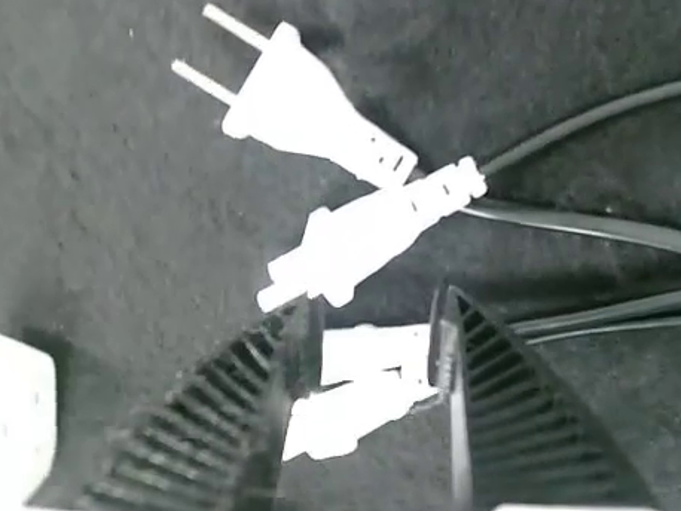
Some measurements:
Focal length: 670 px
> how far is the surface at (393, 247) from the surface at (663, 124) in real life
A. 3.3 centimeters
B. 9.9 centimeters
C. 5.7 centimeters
C
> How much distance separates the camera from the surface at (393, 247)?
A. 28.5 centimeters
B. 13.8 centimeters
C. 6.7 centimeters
B
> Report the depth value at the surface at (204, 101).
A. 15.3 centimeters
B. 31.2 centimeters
A
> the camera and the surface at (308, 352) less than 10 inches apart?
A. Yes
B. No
A
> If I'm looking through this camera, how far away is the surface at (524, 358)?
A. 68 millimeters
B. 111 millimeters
B
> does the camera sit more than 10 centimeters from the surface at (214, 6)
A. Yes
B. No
A
